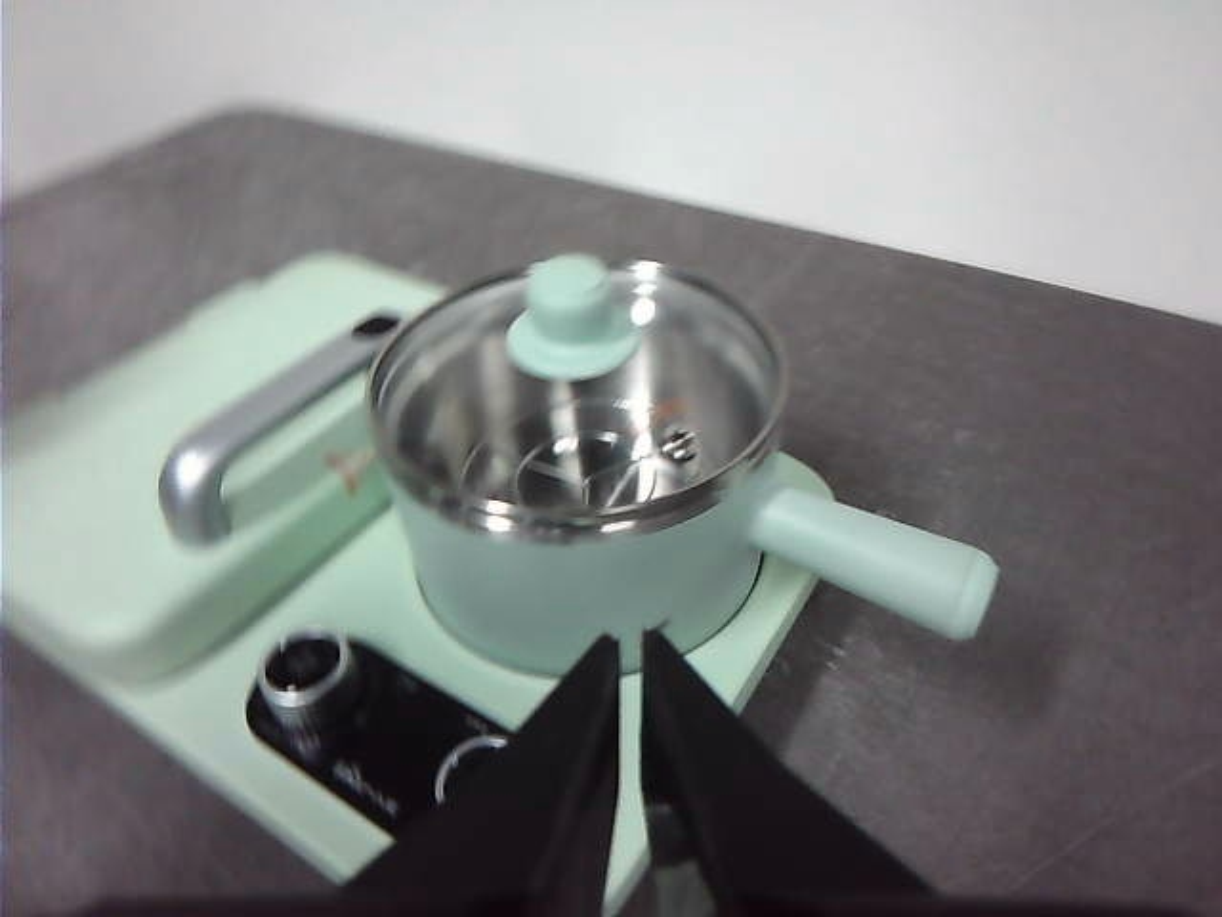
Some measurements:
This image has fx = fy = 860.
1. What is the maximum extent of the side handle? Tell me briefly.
About 82 millimeters.
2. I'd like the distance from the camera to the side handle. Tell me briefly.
295 millimeters, roughly.
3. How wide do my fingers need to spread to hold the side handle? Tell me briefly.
29 millimeters, roughly.
